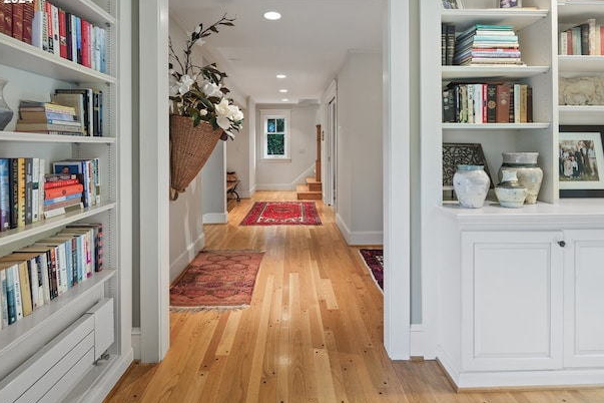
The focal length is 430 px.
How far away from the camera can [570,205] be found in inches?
89.2

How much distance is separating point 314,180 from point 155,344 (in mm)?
8610

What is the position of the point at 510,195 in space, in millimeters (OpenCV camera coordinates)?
(1040, -27, 2143)

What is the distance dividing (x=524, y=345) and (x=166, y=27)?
2466mm

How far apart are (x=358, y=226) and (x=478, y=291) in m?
3.48

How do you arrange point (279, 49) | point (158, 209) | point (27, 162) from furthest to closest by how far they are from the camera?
point (279, 49) → point (158, 209) → point (27, 162)

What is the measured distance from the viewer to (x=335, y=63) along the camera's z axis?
20.1ft

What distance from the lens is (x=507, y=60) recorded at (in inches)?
91.6

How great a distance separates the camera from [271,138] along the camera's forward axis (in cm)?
1236

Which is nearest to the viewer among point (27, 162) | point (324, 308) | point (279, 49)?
point (27, 162)

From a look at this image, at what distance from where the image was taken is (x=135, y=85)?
7.51 feet

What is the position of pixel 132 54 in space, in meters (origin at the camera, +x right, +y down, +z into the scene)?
(-0.88, -0.77, 2.28)

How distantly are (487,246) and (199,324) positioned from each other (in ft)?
6.26

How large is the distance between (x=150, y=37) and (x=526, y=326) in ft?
7.64

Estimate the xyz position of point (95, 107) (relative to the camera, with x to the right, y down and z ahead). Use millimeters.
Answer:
(-979, -445, 2068)

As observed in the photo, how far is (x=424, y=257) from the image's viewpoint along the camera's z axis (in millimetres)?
2330

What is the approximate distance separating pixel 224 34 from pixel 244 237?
8.79ft

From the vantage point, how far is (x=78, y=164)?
1.98m

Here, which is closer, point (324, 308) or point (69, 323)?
point (69, 323)

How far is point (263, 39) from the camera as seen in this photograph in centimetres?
473

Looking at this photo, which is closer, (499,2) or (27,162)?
(27,162)

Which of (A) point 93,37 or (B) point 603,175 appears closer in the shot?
(A) point 93,37

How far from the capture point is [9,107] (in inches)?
64.7
